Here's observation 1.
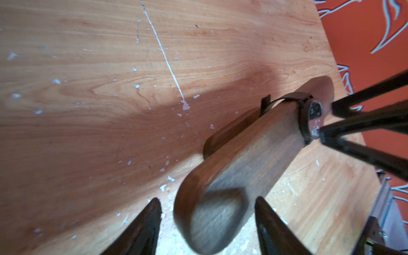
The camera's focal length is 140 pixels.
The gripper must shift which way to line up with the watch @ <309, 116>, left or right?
right
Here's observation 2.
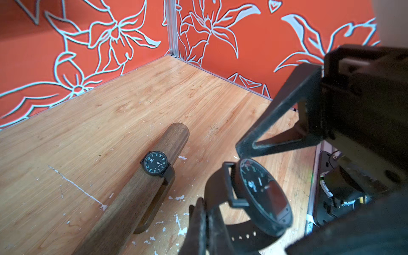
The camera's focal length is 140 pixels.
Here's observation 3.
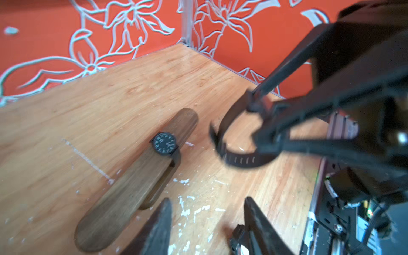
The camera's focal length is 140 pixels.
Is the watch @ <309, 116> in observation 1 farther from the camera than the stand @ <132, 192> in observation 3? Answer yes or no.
no
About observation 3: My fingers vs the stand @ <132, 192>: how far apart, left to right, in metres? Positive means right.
-0.120
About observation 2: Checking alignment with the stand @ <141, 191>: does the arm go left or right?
left
